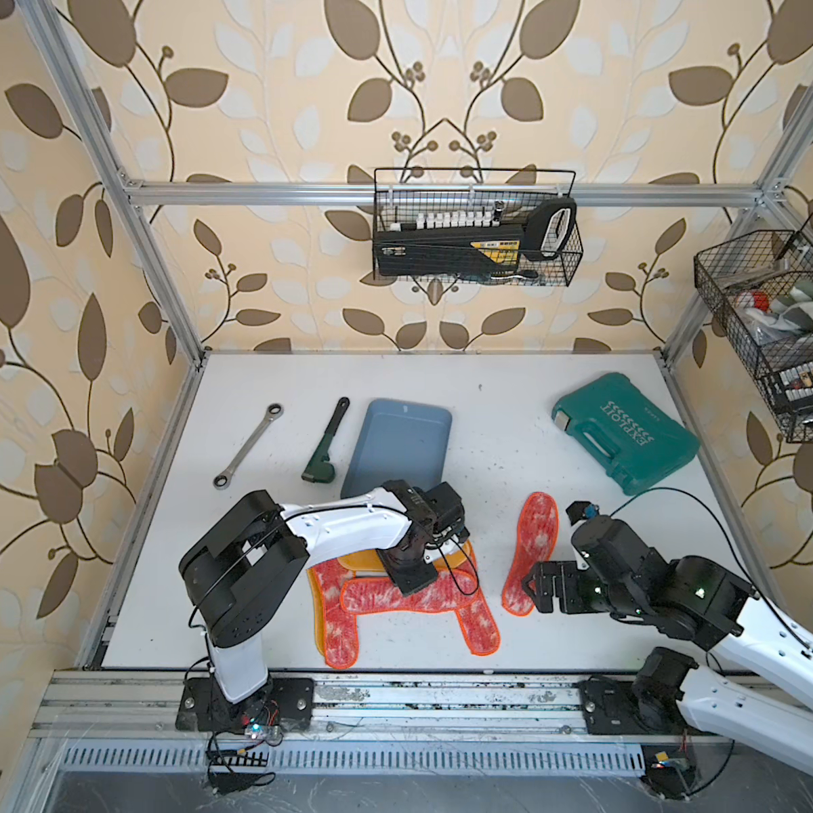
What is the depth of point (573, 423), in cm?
103.9
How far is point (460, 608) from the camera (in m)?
0.843
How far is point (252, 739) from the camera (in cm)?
72.0
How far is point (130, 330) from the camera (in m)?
0.998
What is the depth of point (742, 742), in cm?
58.5
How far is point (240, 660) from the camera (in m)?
0.572
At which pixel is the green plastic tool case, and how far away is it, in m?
(642, 447), 0.999 m
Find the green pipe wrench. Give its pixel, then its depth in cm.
(320, 469), 101.1 cm
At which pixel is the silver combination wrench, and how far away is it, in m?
(222, 482), 1.002 m
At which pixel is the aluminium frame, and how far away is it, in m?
(186, 341), 1.206 m
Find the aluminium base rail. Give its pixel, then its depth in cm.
(365, 723), 74.3 cm
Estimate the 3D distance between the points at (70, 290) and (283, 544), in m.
0.646
